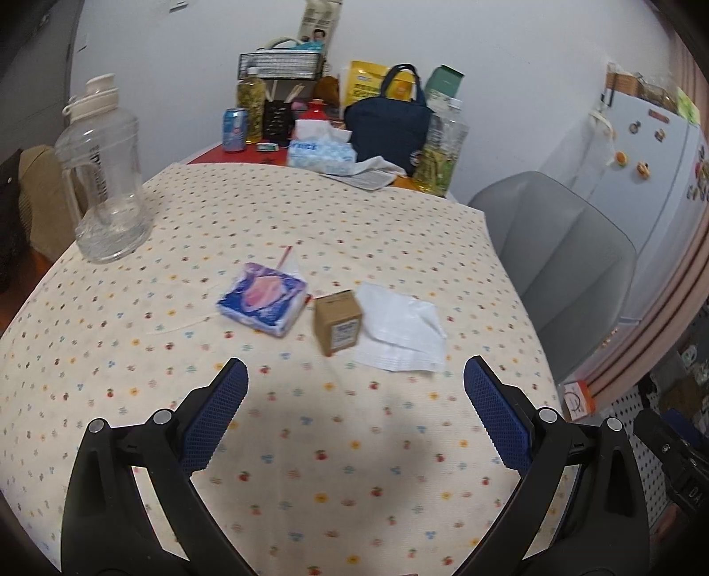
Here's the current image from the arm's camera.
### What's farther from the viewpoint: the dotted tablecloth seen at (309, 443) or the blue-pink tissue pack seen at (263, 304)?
The blue-pink tissue pack, I'd say.

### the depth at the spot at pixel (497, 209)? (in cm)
It's 59.7 cm away.

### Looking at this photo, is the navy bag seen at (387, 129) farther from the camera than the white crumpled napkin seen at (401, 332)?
yes

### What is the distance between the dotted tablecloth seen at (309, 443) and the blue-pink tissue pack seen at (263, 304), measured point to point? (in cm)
The distance is about 11.6 cm.

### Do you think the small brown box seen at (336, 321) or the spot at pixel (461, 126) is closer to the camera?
The closer one is the small brown box seen at (336, 321).

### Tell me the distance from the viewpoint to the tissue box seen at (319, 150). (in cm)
That's 49.8 cm.

